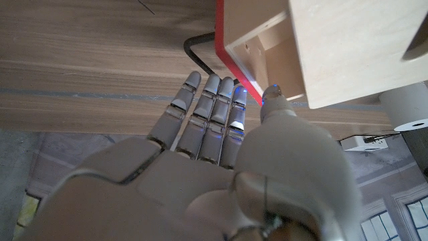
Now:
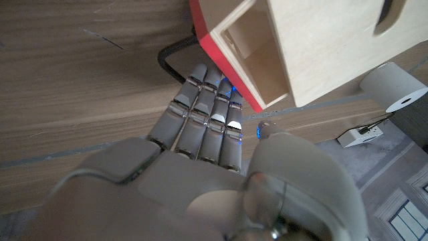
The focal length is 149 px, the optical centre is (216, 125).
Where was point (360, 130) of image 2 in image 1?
[365, 139]
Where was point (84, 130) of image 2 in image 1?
[108, 79]
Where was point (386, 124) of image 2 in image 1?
[395, 139]
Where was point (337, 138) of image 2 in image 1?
[340, 140]
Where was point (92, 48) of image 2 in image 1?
[127, 8]
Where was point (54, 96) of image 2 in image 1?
[87, 44]
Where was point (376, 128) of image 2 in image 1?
[383, 140]
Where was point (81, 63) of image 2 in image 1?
[114, 20]
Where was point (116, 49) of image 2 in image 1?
[148, 13]
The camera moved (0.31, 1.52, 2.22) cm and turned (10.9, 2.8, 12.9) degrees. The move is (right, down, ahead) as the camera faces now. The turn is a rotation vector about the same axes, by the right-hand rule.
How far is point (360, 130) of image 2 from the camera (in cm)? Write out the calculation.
Match in image 1: (365, 139)
Lens distortion: small
Corrected for the turn = (365, 139) rotated by (-10.9, -2.8, -12.9) degrees = (356, 134)
Disparity in x = 356 − 360 = -4 px, too small to triangulate
Estimated depth ≈ 60.8 cm
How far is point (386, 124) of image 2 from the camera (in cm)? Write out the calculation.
Match in image 1: (395, 139)
Lens distortion: small
Corrected for the turn = (395, 139) rotated by (-10.9, -2.8, -12.9) degrees = (382, 128)
Disparity in x = 382 − 386 = -4 px, too small to triangulate
Estimated depth ≈ 71.0 cm
